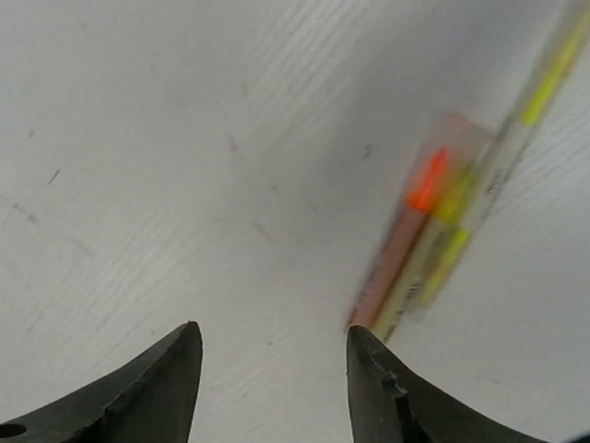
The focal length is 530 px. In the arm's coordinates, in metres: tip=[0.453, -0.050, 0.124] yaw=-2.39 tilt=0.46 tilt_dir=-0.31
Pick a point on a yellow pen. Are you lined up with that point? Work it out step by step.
Yellow pen: pixel (578, 22)
Going straight down, the gripper lands at: (337, 209)
Gap right in the image ≈ 0.084 m
Gap up in the image ≈ 0.079 m
Image right, in the arm's axes = (cos(yaw), sin(yaw)) = (cos(-2.39), sin(-2.39)) = (-0.731, -0.683)
Image up, in the arm's axes = (-sin(yaw), cos(yaw)) = (0.683, -0.731)
Move = gap right · image right + gap up · image up = 0.084 · (-0.731, -0.683) + 0.079 · (0.683, -0.731) = (-0.007, -0.115) m
Target = tip + move = (0.453, -0.050) + (-0.007, -0.115) = (0.446, -0.165) m
Length of the move = √((-0.007)² + (-0.115)²) = 0.115 m
Lined up (within 0.02 m)? 0.115 ≥ 0.02, so no
